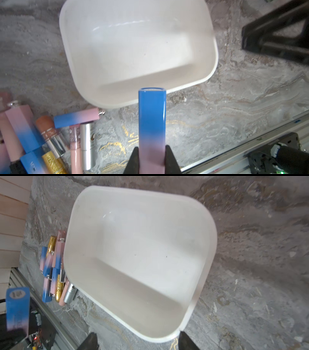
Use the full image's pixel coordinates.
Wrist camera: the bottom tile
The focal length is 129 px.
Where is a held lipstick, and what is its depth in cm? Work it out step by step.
Pixel: (17, 310)
Endpoints: (17, 328), (17, 287)
Size in pixels = 328 - 287 = 41 px
True size ≈ 4.6 cm
Depth = focal length * true size / size in pixels = 129 * 4.6 / 41 = 14.5 cm
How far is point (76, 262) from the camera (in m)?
0.257
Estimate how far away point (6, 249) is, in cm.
54.3
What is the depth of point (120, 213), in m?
0.269
